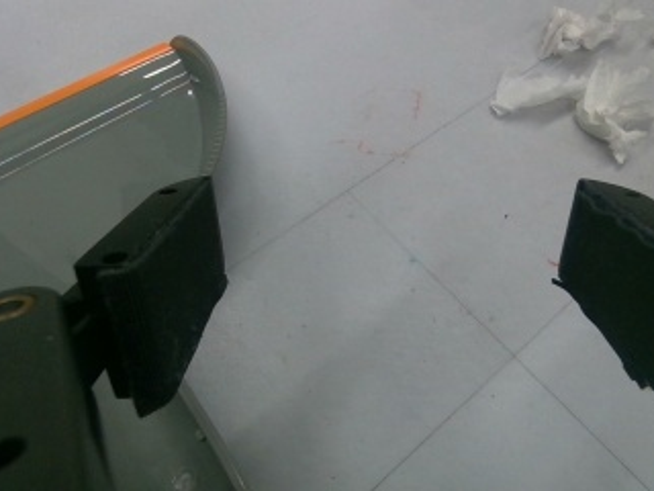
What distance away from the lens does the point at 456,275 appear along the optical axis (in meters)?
0.164

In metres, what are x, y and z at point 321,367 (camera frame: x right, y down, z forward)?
(-0.001, 0.042, 0.153)

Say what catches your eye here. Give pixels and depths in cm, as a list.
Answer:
- dustpan (58, 166): 21.2 cm

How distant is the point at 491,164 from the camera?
7.41 inches

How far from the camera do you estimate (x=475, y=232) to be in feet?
0.565

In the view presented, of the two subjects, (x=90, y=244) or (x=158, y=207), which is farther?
(x=90, y=244)

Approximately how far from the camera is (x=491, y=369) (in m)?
0.145

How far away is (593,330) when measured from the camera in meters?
0.147

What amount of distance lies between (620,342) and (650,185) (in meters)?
0.130

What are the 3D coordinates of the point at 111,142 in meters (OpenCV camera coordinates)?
(-0.100, -0.048, 0.216)

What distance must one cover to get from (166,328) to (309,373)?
82 millimetres

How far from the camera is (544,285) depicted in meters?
0.157

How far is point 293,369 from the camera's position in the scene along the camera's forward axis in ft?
0.504

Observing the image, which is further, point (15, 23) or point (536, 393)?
point (15, 23)

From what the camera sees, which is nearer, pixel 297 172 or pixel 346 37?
pixel 297 172

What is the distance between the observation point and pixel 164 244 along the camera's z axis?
81 millimetres

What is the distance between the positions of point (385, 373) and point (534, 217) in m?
0.087

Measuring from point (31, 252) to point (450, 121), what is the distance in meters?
0.187
